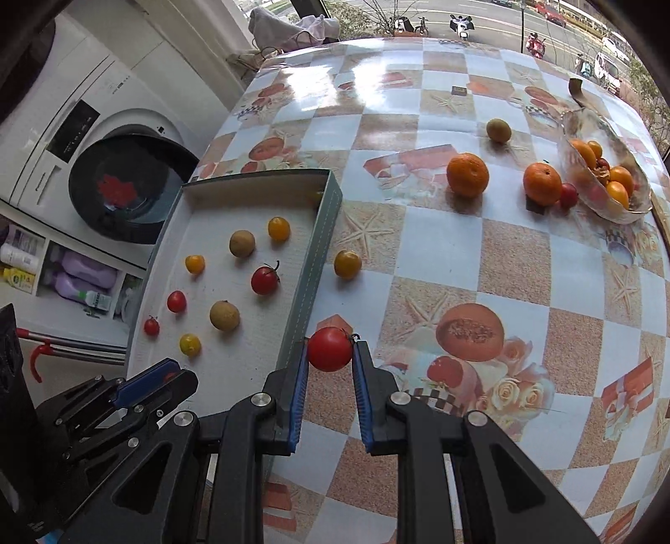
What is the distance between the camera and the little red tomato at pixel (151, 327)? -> 0.249 m
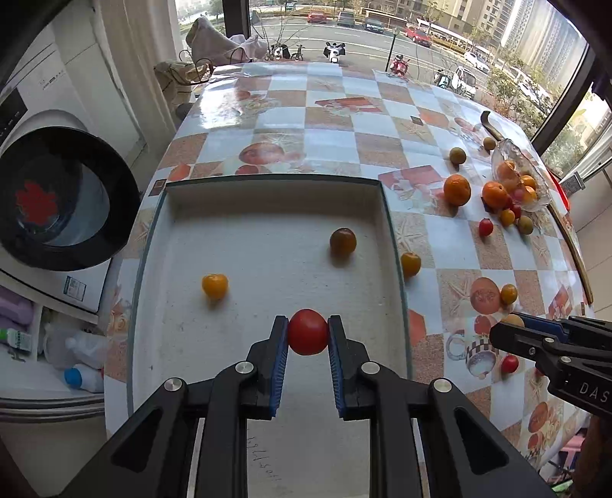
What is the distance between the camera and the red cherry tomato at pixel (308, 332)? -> 0.108 m
